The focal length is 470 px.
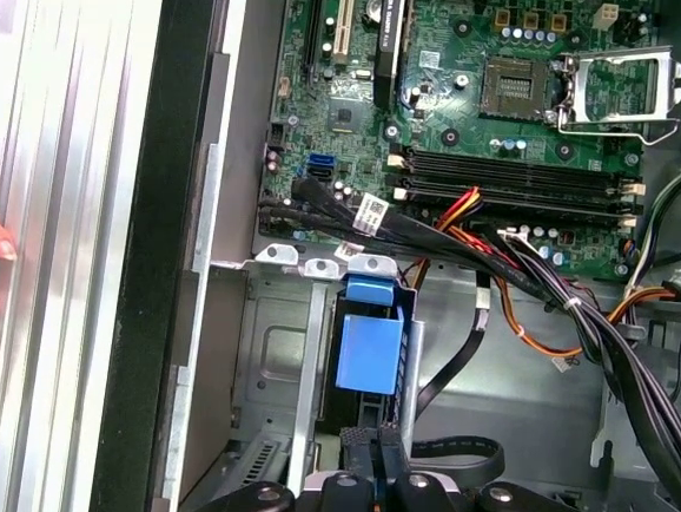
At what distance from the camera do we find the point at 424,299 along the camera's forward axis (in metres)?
0.320

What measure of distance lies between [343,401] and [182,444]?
5.7cm

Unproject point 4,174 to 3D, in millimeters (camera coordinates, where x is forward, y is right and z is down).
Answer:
(340, -247, -60)

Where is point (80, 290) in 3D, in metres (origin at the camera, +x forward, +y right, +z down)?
(0.333, -0.186, 0.025)

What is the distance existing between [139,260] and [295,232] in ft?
0.520

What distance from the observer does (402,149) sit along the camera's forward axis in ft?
0.977

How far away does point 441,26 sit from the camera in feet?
1.020

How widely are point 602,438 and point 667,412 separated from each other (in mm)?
55

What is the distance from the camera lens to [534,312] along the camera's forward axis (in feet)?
1.034

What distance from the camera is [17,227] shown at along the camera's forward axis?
1.106 ft

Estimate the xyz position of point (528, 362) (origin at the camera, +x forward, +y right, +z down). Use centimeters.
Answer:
(31.6, 12.7, 7.2)

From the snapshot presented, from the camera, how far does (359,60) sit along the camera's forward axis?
311mm

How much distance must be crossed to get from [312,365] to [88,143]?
27.0cm

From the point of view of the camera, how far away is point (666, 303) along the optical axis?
25.7cm

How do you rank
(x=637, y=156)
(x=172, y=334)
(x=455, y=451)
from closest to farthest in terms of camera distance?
(x=172, y=334) < (x=455, y=451) < (x=637, y=156)

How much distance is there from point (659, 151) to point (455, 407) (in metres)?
0.220

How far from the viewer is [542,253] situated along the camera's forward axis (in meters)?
0.296

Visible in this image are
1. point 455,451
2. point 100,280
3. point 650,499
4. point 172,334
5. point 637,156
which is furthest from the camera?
point 100,280

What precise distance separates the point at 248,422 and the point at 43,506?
16.1cm

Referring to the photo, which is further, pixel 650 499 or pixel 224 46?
pixel 650 499

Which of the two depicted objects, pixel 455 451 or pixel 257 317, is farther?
pixel 257 317

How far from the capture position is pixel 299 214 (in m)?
0.260

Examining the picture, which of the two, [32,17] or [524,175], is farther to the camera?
[32,17]
